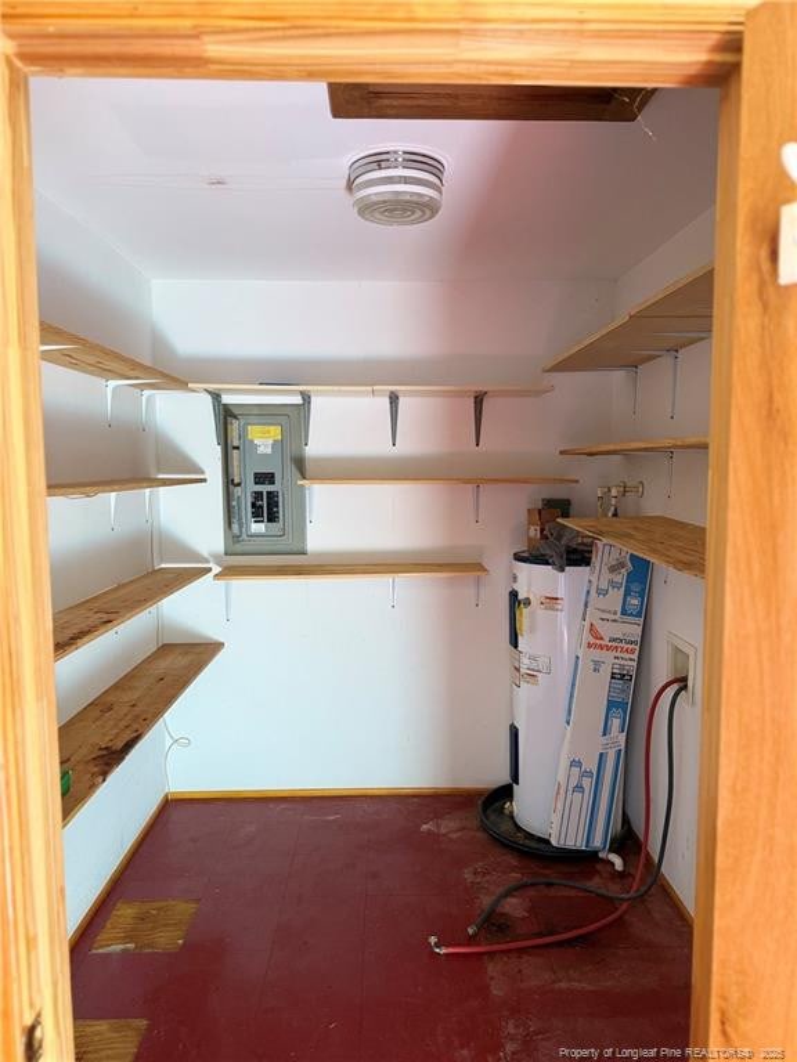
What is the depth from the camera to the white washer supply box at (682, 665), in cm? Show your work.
Edges: (686, 640), (686, 703)
Real size across the line of sight ≈ 24.2 cm
Size in the image = 703 - 640 = 63 px
Focal length ≈ 620 px
Depth = focal length · real size / size in the image = 620 · 24.2 / 63 = 238.2 cm
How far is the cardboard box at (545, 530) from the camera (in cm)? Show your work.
Edges: (540, 507), (540, 550)
Real size across the line of sight ≈ 20.6 cm
Size in the image = 550 - 507 = 43 px
Depth = focal length · real size / size in the image = 620 · 20.6 / 43 = 297.0 cm
